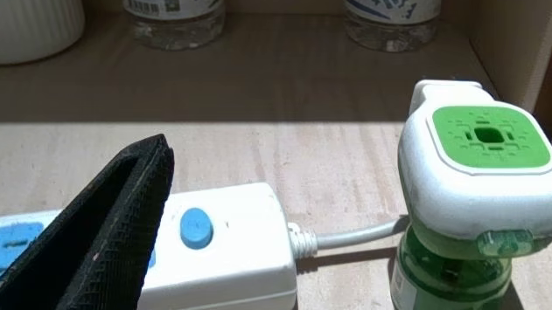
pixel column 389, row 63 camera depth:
0.384 metres.
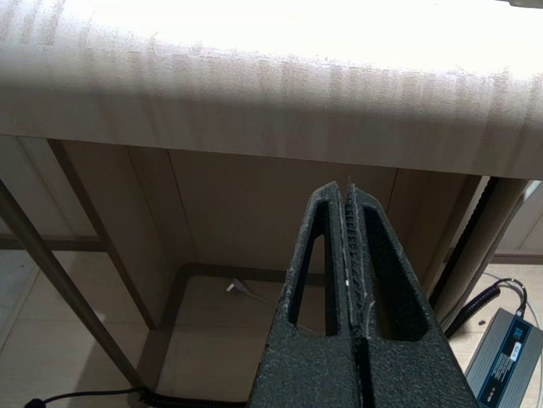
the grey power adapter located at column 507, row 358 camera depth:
0.827 metres.
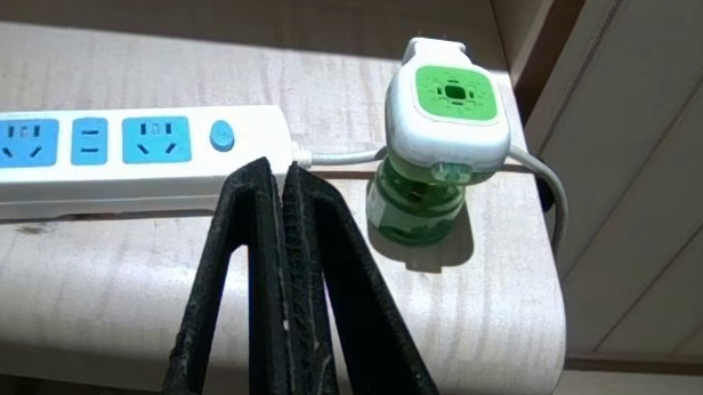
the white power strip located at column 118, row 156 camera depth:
0.354 metres.
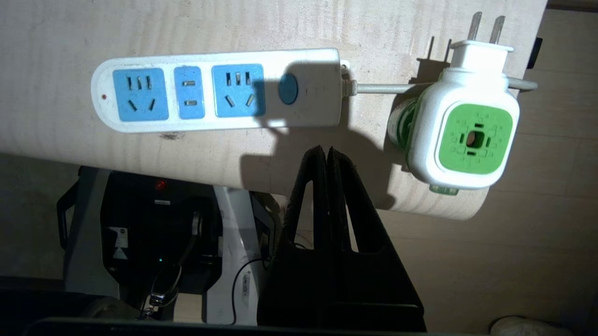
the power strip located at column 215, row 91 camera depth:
0.212 metres.
